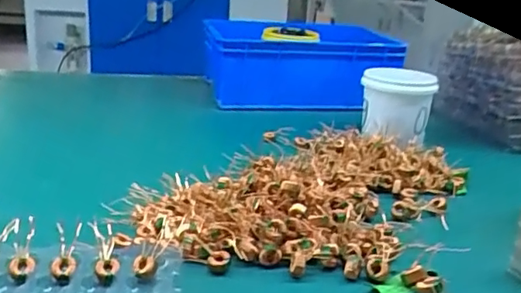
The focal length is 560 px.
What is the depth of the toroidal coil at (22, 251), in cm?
52.3
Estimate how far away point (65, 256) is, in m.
0.514
